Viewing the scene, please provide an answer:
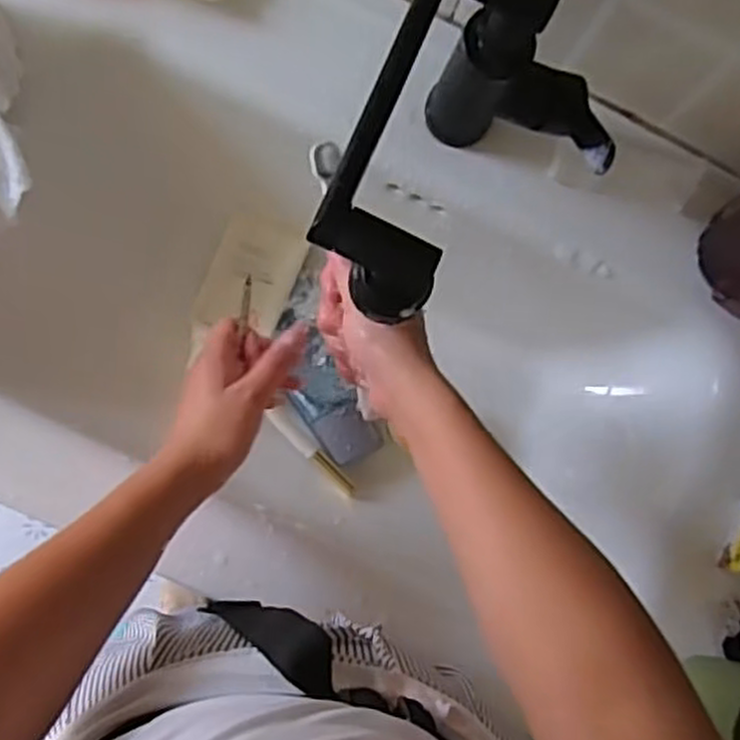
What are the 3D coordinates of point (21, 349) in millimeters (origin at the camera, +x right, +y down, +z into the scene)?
(-277, -15, 630)

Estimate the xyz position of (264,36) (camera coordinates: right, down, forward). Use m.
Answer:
(-0.085, -0.261, 0.672)

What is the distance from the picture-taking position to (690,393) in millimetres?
670

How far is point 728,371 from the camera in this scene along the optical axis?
0.652m

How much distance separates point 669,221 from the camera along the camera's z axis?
0.670 meters

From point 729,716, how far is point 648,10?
471 millimetres

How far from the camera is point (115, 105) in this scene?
25.50 inches

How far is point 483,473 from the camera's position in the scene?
452mm

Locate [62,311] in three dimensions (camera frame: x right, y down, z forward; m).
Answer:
(-0.252, -0.046, 0.655)

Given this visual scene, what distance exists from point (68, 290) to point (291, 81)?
0.826 ft

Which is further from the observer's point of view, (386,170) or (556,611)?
(386,170)

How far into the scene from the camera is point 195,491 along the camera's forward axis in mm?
471

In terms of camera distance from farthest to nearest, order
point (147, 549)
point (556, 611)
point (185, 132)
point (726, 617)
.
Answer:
point (185, 132) → point (726, 617) → point (147, 549) → point (556, 611)

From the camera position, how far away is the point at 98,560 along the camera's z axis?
1.330 feet

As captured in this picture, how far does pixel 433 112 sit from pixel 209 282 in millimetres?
239

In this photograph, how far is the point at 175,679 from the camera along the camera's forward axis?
0.400 meters

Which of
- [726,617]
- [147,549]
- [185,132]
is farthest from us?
[185,132]

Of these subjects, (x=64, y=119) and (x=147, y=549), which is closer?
(x=147, y=549)

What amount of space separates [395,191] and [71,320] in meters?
0.285

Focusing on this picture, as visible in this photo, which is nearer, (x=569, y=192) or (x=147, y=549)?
(x=147, y=549)

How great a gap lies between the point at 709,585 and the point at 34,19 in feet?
2.165

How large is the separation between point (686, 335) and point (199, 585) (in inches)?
17.21

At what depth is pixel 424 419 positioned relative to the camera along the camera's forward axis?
1.592 ft
